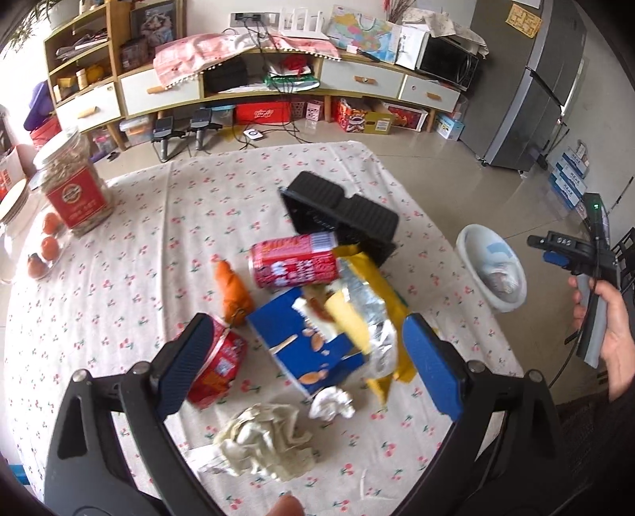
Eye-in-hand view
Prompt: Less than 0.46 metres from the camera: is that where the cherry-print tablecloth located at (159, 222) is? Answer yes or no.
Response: yes

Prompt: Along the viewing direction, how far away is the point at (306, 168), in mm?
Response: 395 millimetres

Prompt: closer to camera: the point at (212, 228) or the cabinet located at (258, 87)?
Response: the point at (212, 228)

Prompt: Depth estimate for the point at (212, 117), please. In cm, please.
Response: 98.3 centimetres

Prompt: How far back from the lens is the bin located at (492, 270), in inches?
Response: 16.9 inches

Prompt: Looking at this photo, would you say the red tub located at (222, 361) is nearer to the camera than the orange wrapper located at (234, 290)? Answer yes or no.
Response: yes

